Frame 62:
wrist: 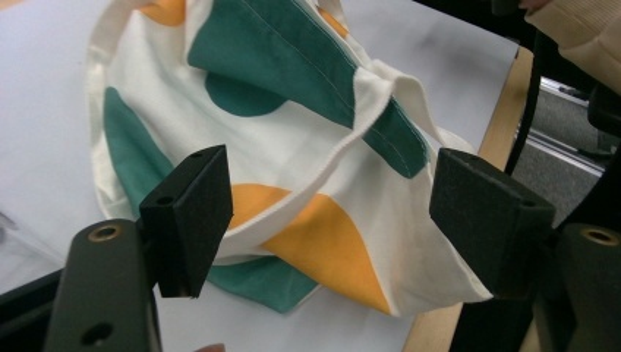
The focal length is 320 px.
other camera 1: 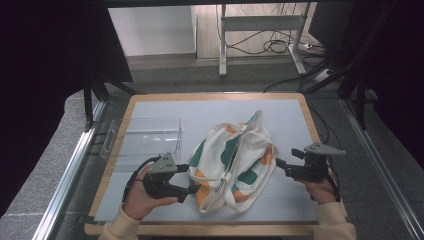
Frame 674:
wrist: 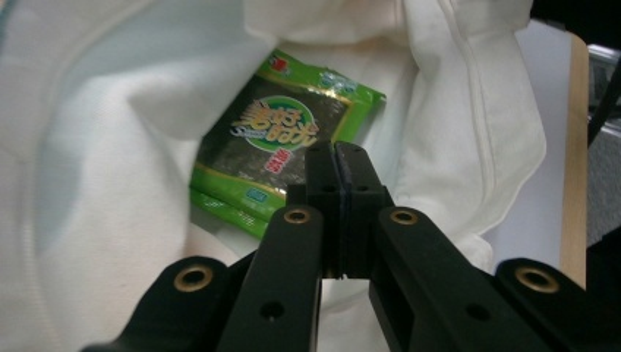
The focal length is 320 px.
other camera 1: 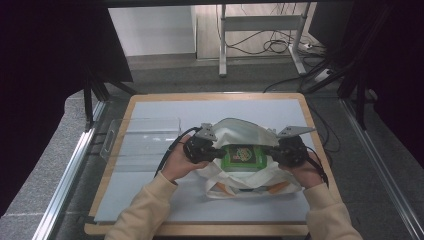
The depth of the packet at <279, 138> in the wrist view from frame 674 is 0.217 m.
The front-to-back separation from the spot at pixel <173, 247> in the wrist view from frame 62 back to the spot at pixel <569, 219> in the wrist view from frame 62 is 0.366 m.
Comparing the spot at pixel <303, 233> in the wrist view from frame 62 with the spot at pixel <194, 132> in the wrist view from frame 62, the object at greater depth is the spot at pixel <194, 132> in the wrist view from frame 62.
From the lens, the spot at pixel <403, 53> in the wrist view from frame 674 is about 0.281 m away.
